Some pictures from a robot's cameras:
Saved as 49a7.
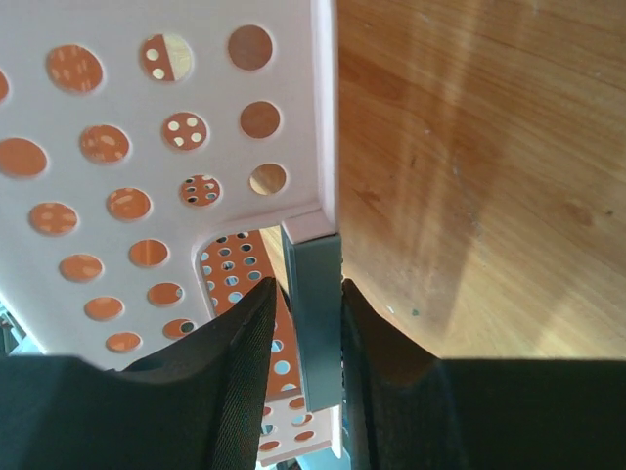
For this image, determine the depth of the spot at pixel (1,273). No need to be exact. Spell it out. one hundred three millimetres
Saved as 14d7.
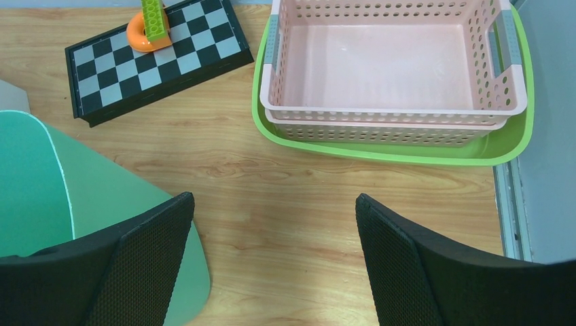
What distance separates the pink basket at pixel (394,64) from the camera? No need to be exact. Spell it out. four hundred forty-four millimetres
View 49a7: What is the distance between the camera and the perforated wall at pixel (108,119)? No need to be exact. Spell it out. ninety-two millimetres
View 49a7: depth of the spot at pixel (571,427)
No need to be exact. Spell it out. thirty millimetres
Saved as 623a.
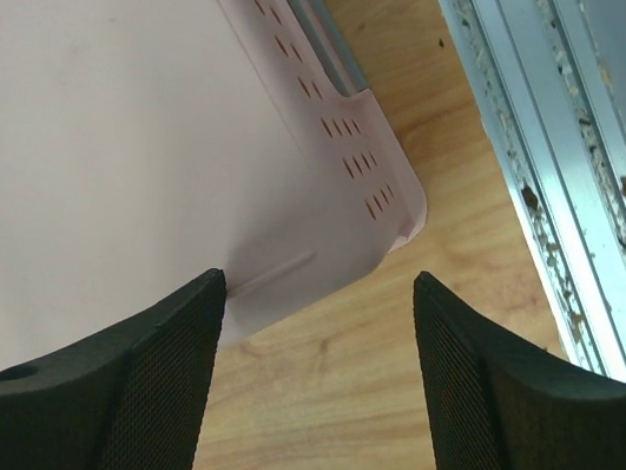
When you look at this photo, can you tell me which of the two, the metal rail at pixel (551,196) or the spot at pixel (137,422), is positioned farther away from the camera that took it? the metal rail at pixel (551,196)
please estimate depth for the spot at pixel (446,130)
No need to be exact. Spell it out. two hundred eleven millimetres
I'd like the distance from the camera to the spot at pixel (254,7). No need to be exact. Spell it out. one hundred forty-six millimetres
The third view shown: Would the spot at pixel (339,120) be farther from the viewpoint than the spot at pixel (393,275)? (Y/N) N
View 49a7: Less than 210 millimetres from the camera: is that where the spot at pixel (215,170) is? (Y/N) Y
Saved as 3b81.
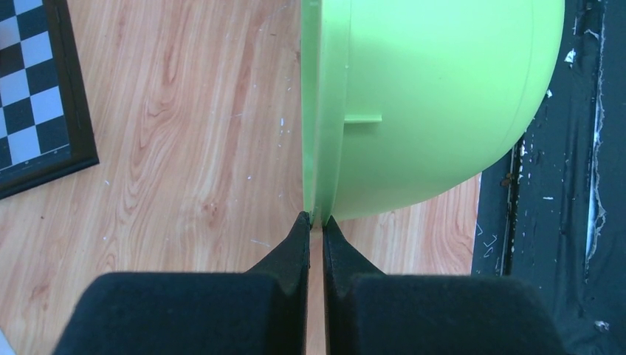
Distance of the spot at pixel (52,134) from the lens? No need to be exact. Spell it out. three hundred forty-five millimetres
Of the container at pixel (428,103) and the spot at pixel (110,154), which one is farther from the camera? the spot at pixel (110,154)
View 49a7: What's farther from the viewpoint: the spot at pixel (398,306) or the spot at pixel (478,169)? the spot at pixel (398,306)
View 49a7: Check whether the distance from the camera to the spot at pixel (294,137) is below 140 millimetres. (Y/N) Y
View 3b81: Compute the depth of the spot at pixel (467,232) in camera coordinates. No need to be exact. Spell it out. three hundred nine millimetres
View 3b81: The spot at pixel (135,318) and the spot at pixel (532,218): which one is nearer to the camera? the spot at pixel (135,318)
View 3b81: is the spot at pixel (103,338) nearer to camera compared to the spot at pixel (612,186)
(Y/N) Y
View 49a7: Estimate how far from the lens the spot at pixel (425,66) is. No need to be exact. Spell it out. one hundred fifty-one millimetres
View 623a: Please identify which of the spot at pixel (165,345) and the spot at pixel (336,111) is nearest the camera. the spot at pixel (165,345)
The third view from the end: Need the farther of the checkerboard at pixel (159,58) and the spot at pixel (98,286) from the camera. the checkerboard at pixel (159,58)
